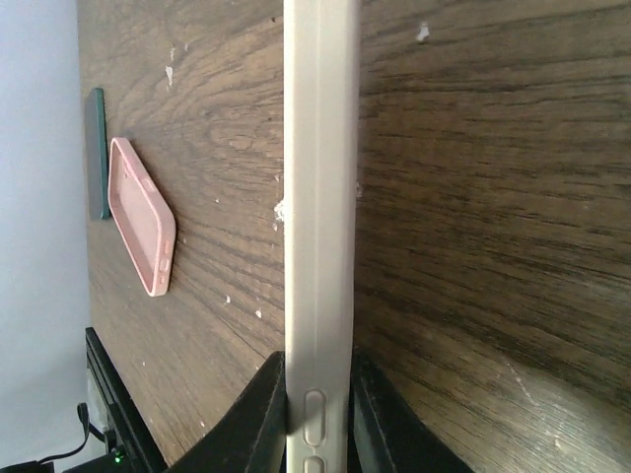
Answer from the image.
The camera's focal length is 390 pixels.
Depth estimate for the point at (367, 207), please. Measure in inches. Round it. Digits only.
5

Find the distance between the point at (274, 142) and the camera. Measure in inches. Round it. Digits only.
7

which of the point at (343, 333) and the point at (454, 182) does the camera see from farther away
point at (454, 182)

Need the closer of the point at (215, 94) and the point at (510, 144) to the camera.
point at (510, 144)

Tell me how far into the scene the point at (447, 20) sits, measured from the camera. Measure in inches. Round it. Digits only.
4

